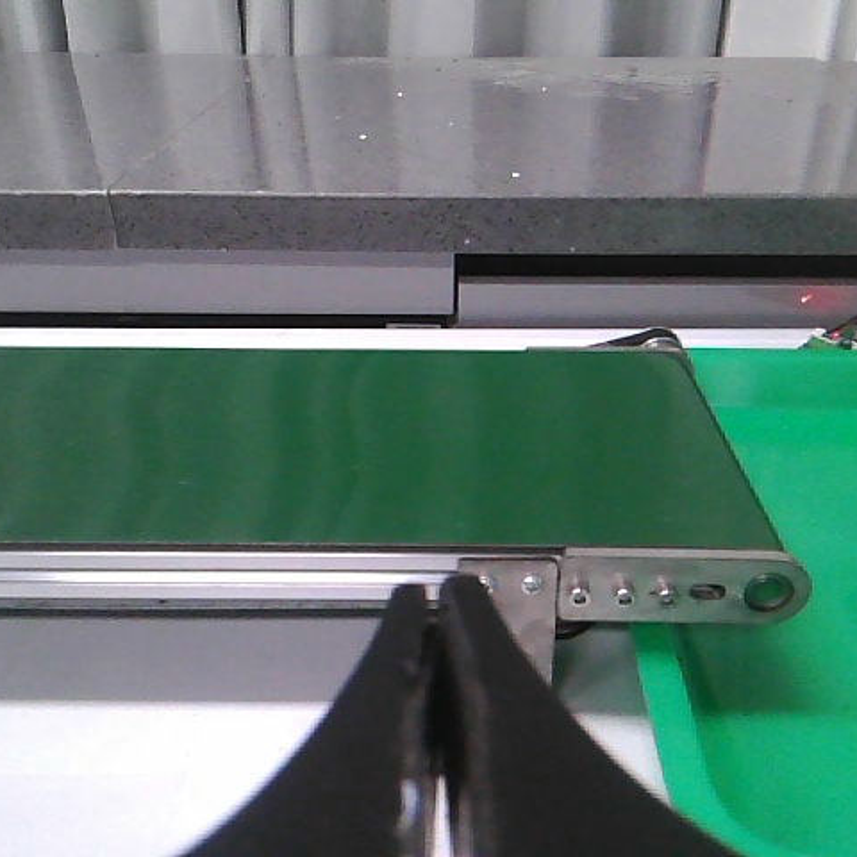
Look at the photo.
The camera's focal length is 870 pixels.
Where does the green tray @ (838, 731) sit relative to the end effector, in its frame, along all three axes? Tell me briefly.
13.9 cm to the right, 14.0 cm down and 14.6 cm forward.

